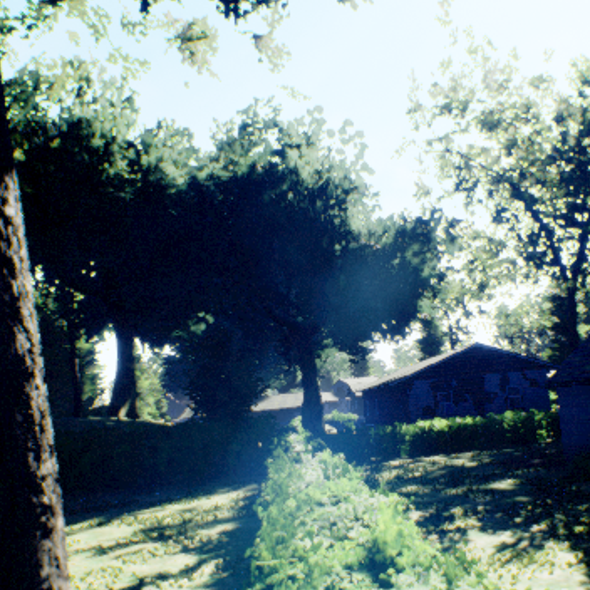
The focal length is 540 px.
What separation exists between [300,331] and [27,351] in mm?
40966

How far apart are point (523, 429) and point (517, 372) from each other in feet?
22.6

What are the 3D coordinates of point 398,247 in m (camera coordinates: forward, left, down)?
(38.21, -7.44, -3.16)

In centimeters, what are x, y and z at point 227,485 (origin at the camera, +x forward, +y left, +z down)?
(2552, 325, 937)

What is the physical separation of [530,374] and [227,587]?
31.7 meters

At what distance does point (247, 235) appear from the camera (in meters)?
39.4

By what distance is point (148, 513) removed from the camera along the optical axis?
19.8m

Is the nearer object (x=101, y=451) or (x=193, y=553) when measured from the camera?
(x=193, y=553)

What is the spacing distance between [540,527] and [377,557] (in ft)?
32.1

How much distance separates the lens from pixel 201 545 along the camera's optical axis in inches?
548

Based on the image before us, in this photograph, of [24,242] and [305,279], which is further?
[305,279]

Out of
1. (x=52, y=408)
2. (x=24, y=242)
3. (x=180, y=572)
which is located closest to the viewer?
(x=24, y=242)

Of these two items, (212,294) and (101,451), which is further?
(212,294)

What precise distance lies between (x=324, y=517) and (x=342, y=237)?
110 ft

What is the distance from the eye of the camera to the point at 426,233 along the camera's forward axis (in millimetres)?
36986

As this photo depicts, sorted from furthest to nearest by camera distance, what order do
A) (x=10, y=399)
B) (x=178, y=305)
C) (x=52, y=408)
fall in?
(x=52, y=408) > (x=178, y=305) > (x=10, y=399)

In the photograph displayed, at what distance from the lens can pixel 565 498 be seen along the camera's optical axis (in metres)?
14.5

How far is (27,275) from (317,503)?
413 cm

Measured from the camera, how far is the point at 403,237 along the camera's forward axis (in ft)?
122

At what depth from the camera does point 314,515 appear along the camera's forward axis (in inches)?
228

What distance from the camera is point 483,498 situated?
1582 cm

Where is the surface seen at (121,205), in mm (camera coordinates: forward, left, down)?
(41805, 12413, -6160)

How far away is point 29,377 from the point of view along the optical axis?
453 centimetres
